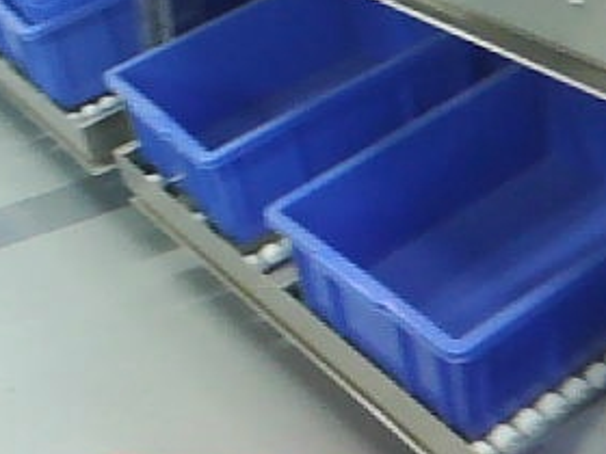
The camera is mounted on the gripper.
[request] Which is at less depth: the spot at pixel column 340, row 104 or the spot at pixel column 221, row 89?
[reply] The spot at pixel column 340, row 104.
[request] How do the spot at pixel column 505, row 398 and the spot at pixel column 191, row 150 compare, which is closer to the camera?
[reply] The spot at pixel column 505, row 398.
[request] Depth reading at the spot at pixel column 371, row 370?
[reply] 1.25 m.
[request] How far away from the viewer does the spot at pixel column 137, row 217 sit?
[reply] 1.88 m.
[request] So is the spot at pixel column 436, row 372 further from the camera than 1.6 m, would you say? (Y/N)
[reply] N.
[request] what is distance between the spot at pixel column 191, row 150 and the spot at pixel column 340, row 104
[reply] 0.21 m.
